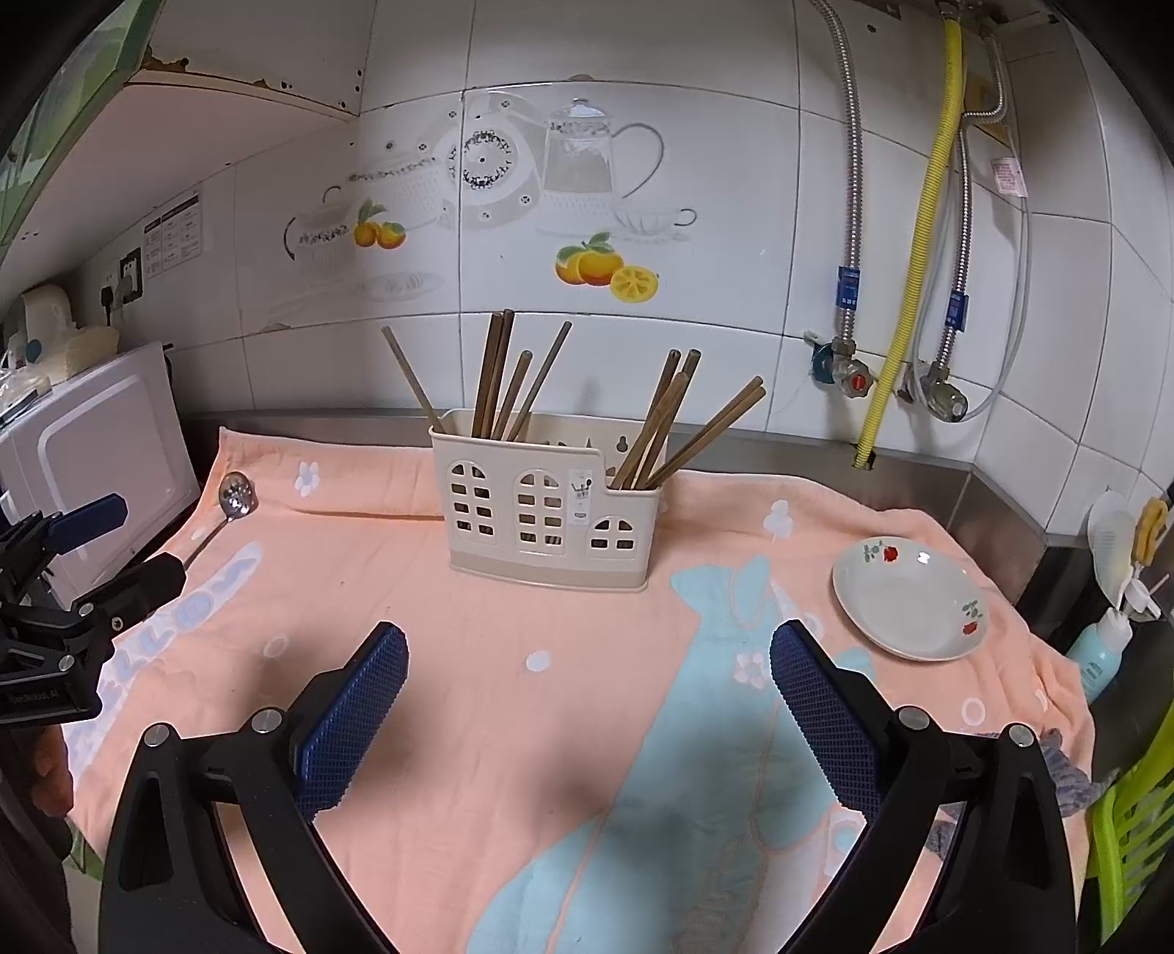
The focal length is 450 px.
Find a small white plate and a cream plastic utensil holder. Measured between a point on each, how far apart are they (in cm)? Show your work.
Small white plate: at (907, 594), depth ≈ 38.3 cm
Cream plastic utensil holder: at (532, 511), depth ≈ 37.4 cm
Gap across the image ≈ 39.5 cm
Depth gap = 38.3 − 37.4 = 0.9 cm
Distance = √(gap across the image² + depth gap²) = √(39.5² + 0.9²) = 39.5 cm
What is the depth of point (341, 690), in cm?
7.4
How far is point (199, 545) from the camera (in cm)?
41.2
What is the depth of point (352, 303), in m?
0.424
